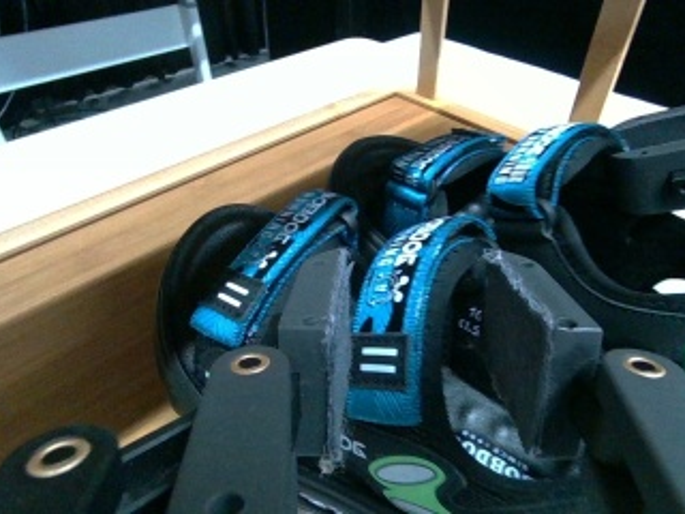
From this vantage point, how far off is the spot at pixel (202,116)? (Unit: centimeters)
39 centimeters
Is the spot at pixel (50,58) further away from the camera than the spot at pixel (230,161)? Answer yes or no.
yes
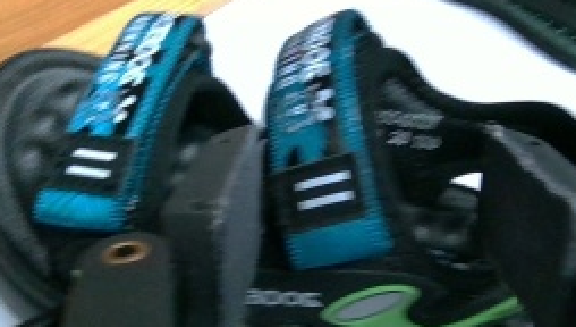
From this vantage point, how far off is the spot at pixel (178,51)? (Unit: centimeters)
14 centimeters
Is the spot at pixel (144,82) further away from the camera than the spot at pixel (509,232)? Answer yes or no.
yes
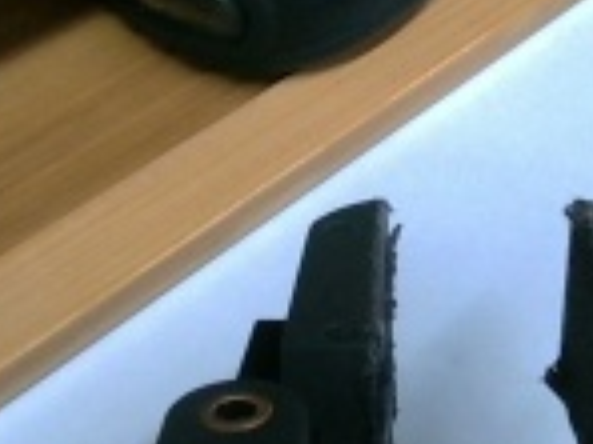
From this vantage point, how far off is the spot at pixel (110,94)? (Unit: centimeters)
19 centimeters
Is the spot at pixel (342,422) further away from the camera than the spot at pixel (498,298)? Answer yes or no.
no
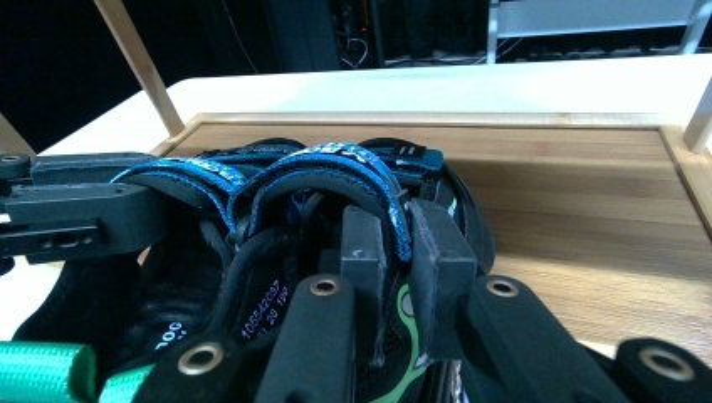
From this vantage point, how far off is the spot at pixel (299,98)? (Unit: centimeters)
43 centimeters
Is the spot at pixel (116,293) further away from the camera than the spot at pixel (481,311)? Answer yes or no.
yes
